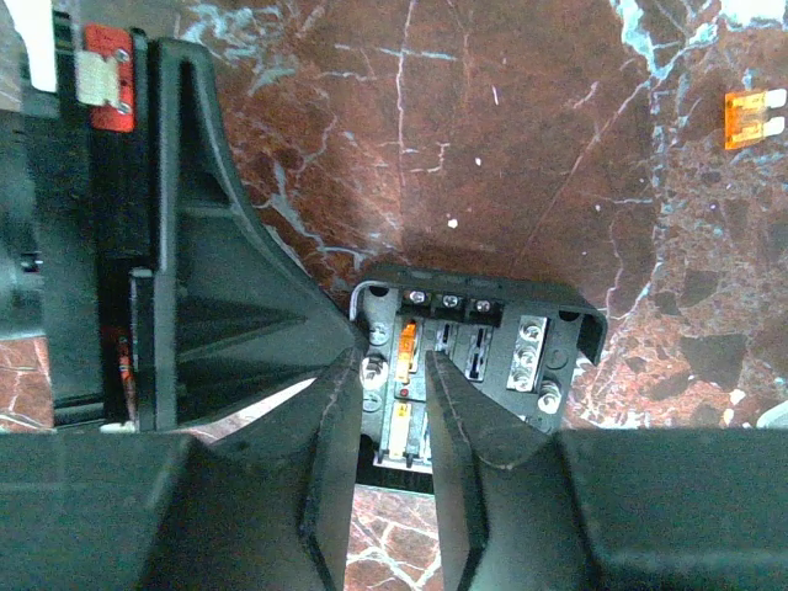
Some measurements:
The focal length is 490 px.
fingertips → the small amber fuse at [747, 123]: 152 mm.
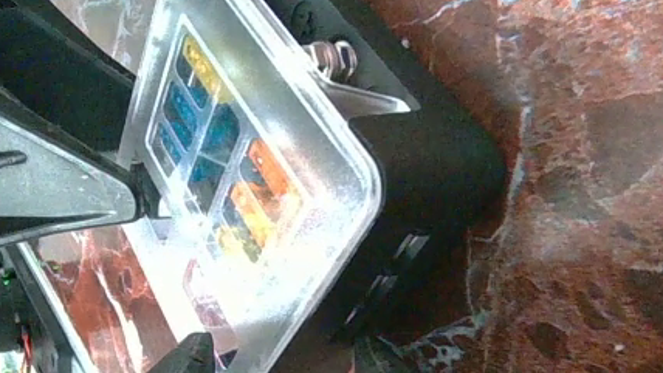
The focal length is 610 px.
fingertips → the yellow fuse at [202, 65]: 67 mm.
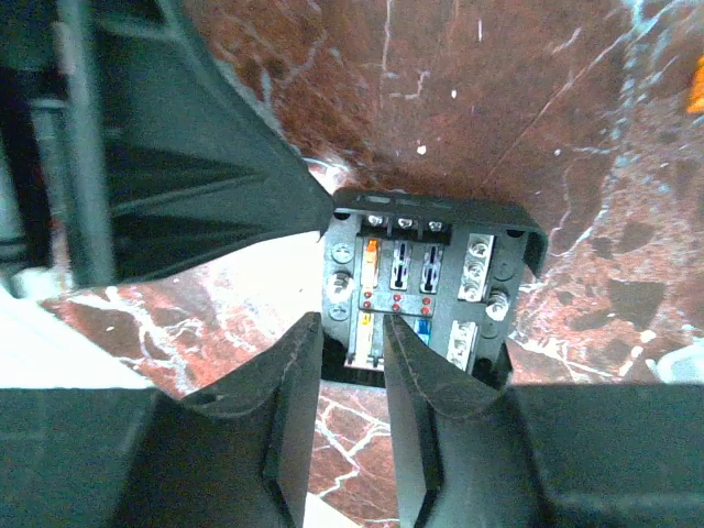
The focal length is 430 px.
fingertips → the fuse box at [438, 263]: 50 mm.
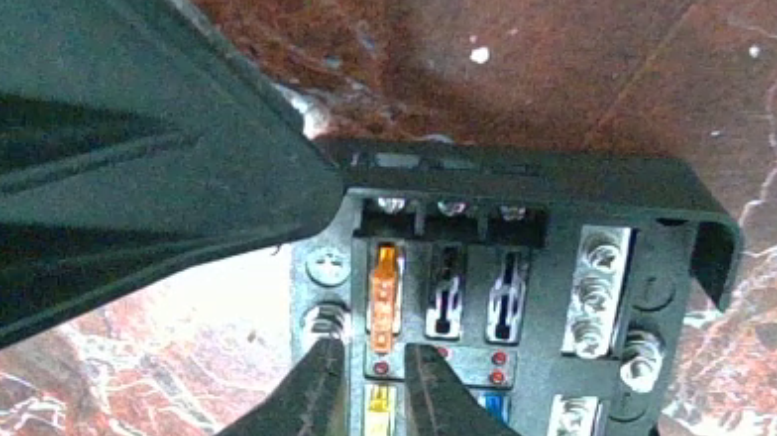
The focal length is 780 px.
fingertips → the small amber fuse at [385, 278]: 17 mm.
